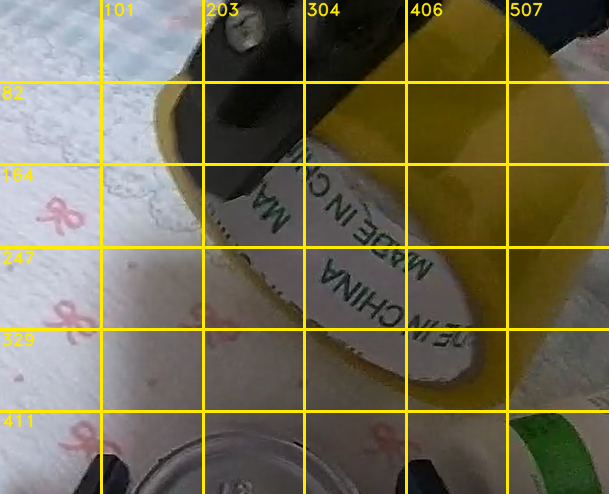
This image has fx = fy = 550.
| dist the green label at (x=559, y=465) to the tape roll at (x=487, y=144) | 6cm. |
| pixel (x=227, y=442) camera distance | 10cm. |
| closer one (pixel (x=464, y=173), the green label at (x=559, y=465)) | Pixel (x=464, y=173). |
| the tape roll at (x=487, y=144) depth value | 7cm. |
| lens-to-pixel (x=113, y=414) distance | 13cm. |
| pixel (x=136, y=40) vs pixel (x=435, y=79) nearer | Pixel (x=435, y=79). |
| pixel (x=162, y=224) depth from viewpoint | 16cm. |
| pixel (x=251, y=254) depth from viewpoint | 14cm. |
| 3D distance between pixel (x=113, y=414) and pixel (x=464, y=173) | 11cm. |
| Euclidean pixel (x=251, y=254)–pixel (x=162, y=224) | 3cm. |
